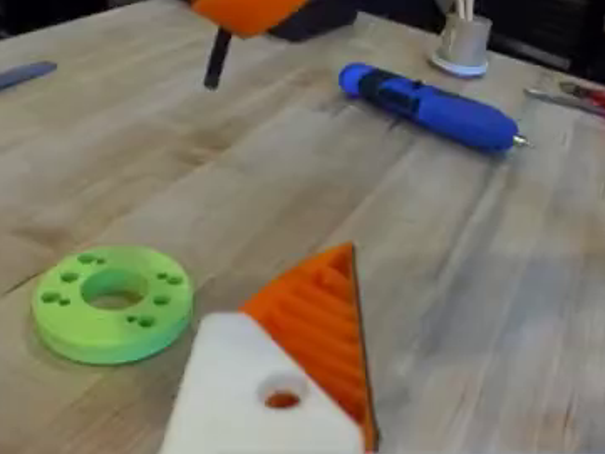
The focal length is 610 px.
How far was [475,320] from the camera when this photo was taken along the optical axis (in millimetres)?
415

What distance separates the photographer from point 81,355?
0.348m

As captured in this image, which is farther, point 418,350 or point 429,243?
point 429,243

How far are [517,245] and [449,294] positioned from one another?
0.326 ft

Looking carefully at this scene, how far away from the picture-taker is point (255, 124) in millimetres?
615

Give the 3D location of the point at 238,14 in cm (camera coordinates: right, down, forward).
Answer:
(-1.8, -6.3, 18.4)

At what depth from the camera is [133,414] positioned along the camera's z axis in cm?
32.9

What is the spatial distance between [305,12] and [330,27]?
76mm

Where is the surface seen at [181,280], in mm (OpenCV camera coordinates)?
(-75, 34, 391)

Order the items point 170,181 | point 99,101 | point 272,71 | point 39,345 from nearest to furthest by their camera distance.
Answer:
point 39,345
point 170,181
point 99,101
point 272,71

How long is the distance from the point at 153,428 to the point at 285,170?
282mm

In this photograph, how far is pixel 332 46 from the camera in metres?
0.832

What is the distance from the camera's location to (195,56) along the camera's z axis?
736 mm

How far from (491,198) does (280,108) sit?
0.242 meters

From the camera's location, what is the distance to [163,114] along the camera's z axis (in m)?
0.607

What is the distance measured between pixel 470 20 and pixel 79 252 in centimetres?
58.4

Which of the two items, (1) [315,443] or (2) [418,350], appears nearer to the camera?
(1) [315,443]

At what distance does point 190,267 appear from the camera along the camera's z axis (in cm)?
42.9

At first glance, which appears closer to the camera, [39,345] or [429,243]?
[39,345]

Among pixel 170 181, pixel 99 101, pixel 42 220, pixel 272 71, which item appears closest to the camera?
pixel 42 220

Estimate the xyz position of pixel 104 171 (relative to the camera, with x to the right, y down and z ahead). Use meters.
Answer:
(-0.159, -0.045, 0.513)

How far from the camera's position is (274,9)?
0.181m

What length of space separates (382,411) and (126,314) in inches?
6.18
